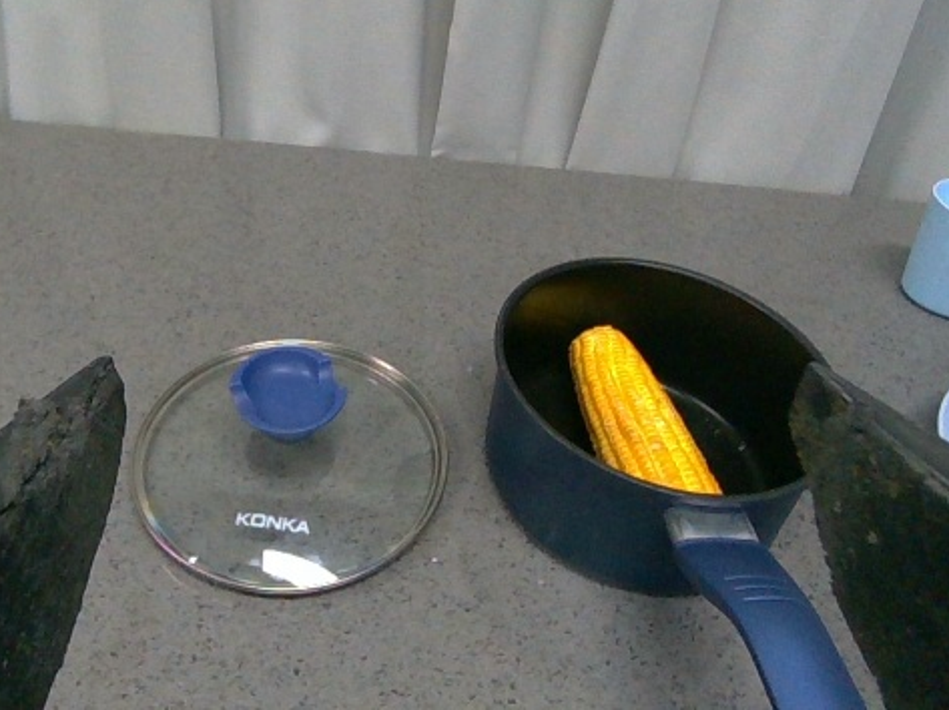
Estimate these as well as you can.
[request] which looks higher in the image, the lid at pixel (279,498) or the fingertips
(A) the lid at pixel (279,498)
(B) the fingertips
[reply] B
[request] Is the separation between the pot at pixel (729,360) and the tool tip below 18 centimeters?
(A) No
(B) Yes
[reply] A
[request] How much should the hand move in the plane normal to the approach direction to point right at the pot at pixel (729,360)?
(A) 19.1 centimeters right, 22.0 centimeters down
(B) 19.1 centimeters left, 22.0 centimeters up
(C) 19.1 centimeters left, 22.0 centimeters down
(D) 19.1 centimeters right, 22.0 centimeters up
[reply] A
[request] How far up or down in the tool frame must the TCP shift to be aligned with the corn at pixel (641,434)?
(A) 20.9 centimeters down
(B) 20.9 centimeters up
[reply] A
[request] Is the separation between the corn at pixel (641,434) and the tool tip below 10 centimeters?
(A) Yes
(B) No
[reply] B
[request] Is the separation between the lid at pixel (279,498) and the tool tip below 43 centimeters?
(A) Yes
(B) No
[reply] A
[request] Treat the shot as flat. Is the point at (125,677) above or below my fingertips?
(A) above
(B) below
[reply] B
